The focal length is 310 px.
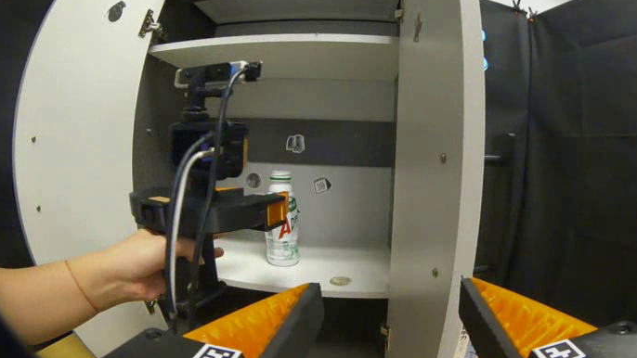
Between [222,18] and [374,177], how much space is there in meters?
0.627

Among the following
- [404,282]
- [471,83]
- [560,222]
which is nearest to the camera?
[471,83]

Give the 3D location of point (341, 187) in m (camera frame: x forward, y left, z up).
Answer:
(0.740, -0.056, -0.025)

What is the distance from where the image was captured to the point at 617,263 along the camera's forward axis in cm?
54.8

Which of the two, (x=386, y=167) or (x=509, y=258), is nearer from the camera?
(x=386, y=167)

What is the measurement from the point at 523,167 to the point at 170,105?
48.57 inches

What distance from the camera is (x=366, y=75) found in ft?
2.126

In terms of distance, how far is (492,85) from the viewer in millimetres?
990

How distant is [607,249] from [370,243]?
0.785 metres

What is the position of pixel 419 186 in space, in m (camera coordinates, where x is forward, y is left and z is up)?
(0.271, -0.095, -0.009)

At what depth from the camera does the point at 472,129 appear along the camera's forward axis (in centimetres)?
15.6

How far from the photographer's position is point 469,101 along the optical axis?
0.507 ft

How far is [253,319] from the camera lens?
0.115 metres

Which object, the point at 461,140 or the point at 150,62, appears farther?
the point at 150,62

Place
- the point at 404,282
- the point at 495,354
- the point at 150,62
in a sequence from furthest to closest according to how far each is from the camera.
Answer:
the point at 150,62 → the point at 404,282 → the point at 495,354

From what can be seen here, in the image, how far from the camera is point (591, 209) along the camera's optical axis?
0.683 meters

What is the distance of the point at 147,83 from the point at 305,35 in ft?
1.067

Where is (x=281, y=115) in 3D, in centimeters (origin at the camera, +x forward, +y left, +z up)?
(73.8, 9.7, 17.9)

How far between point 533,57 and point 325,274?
1302 mm

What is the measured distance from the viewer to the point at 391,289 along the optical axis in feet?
1.353

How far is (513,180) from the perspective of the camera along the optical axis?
996 millimetres

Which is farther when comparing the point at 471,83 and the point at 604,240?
the point at 604,240

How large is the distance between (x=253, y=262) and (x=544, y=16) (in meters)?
1.569
